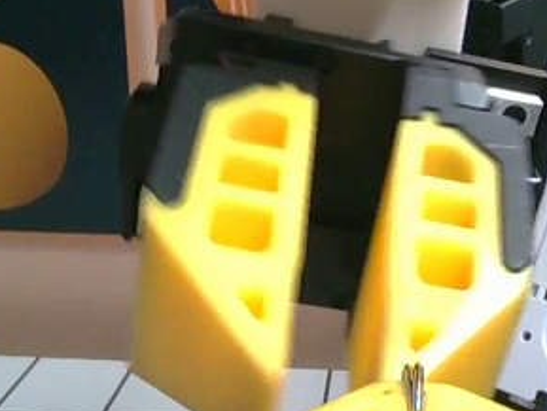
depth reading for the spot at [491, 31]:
26 centimetres
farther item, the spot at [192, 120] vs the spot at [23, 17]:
the spot at [23, 17]
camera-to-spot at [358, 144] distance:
17 centimetres
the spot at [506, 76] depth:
18 centimetres
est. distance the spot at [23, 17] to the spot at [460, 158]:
72 centimetres
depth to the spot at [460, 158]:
14 centimetres
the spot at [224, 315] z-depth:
11 centimetres
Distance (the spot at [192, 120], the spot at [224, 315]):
4 centimetres
